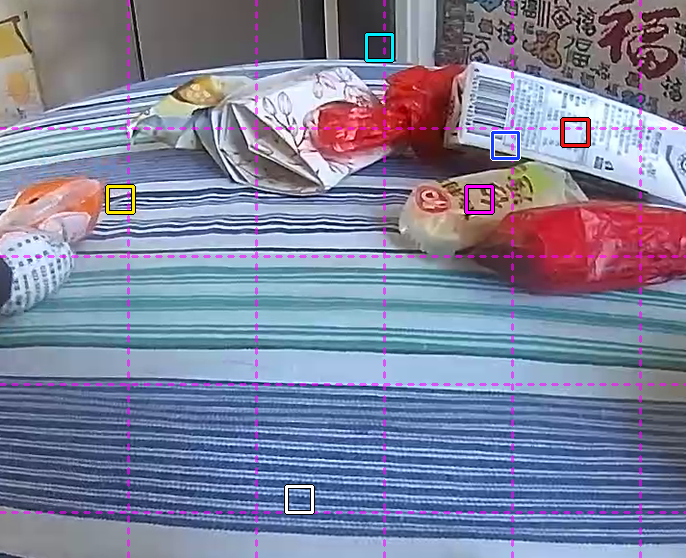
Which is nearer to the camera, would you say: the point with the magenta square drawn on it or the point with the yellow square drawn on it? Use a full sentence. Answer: In the depth comparison of the point with the magenta square drawn on it and the point with the yellow square drawn on it, the closer one is the point with the magenta square drawn on it.
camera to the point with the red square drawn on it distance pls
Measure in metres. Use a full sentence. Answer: The point with the red square drawn on it lies at roughly 0.24 m from the camera.
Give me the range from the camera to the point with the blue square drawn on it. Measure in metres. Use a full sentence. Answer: From the lens, the point with the blue square drawn on it is about 0.24 m away.
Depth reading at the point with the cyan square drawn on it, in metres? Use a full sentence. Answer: The image puts the point with the cyan square drawn on it at a depth of 0.88 m.
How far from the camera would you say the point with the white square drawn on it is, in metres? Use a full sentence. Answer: From the viewpoint of this photo, the point with the white square drawn on it is 0.13 m away.
